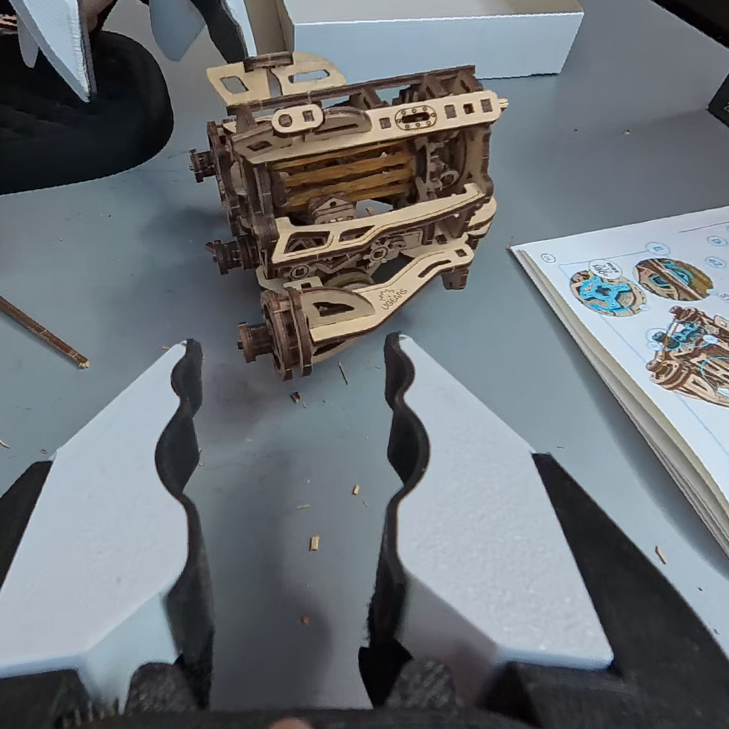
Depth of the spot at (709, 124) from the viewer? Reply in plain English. 33.3 cm or so.
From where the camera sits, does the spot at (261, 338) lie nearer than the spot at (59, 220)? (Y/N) Y
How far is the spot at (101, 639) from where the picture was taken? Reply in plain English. 5.9 cm from the camera.
